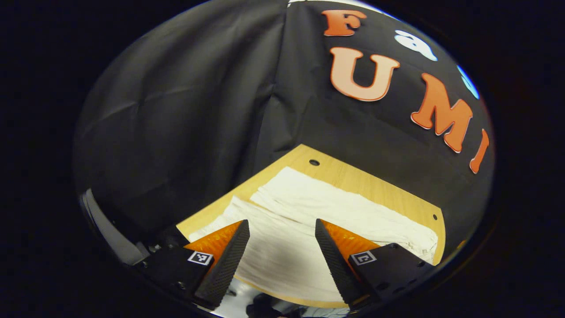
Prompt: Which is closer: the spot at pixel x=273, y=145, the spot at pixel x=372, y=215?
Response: The spot at pixel x=372, y=215

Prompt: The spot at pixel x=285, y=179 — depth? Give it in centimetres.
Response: 38.2 cm

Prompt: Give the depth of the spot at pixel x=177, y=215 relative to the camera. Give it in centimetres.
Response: 50.5 cm

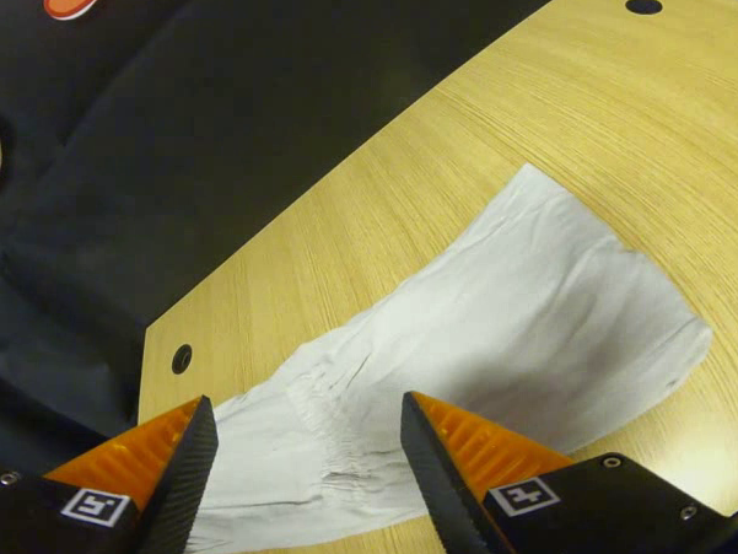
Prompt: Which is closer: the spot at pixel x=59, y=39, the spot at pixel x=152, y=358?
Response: The spot at pixel x=59, y=39

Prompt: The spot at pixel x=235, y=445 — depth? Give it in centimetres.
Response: 41.1 cm

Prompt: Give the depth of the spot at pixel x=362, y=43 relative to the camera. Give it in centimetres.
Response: 36.2 cm

